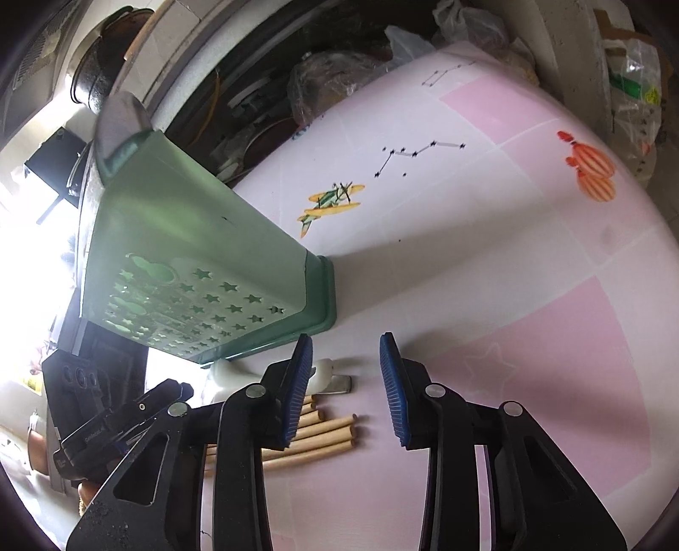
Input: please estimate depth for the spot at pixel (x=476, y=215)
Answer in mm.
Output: 137 millimeters.
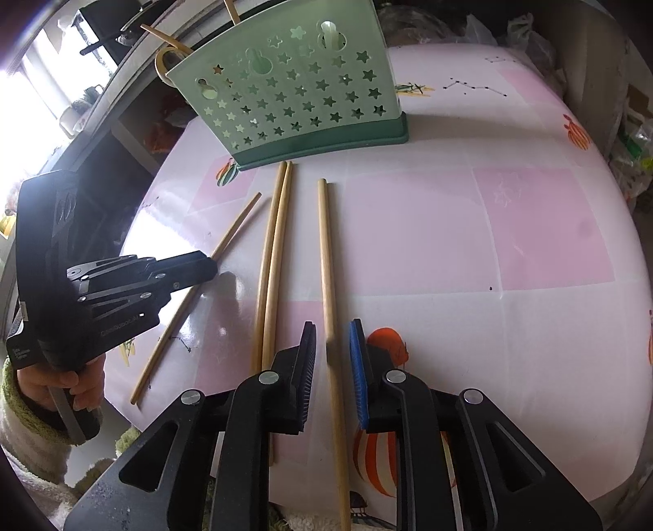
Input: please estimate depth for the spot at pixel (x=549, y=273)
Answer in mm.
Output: 104 millimeters.
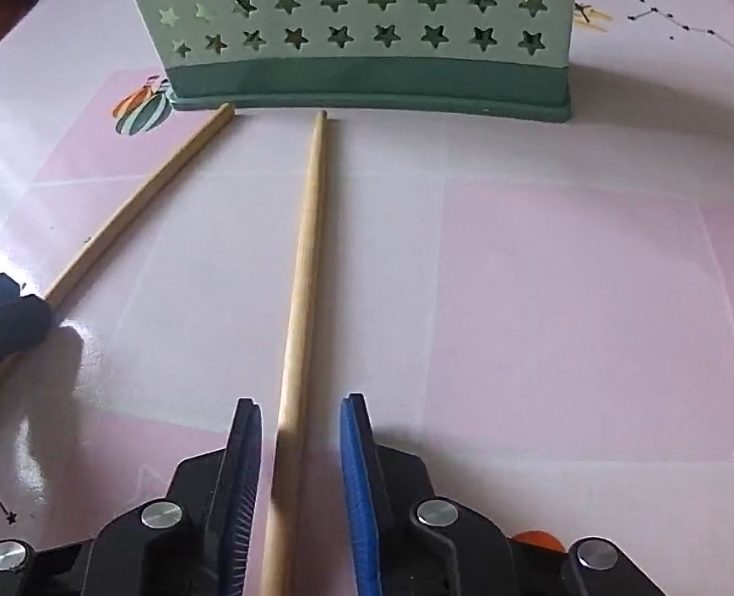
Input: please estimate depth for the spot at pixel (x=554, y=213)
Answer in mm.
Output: 163 millimeters.
